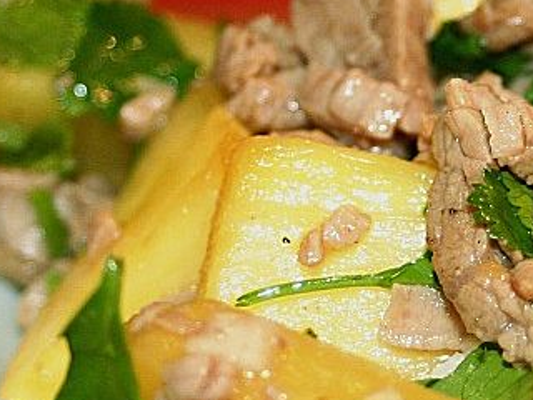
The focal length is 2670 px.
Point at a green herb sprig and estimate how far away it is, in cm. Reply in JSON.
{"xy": [345, 280], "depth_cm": 24.1}
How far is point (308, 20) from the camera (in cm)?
27.3
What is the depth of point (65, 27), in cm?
29.3
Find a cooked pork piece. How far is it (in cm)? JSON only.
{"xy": [455, 225], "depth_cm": 23.8}
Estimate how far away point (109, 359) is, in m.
0.219
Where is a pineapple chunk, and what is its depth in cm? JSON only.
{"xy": [312, 399], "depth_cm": 21.7}
